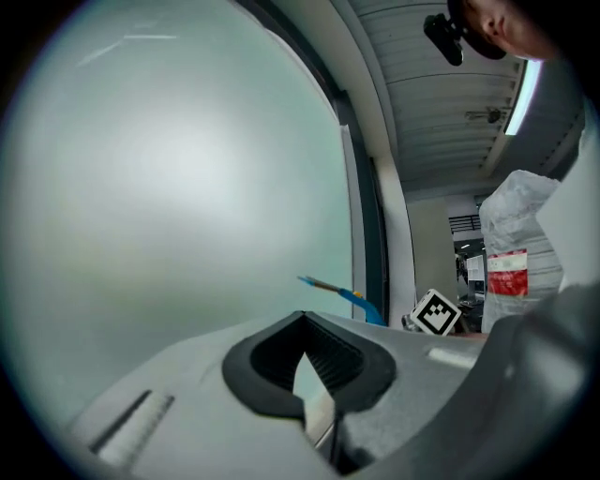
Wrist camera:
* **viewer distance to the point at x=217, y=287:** 15 cm.
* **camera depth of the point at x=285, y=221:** 25 cm.
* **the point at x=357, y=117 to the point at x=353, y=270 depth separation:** 51 cm.
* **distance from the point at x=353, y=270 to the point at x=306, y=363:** 39 cm.
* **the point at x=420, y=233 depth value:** 117 cm.
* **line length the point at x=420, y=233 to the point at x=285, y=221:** 152 cm.
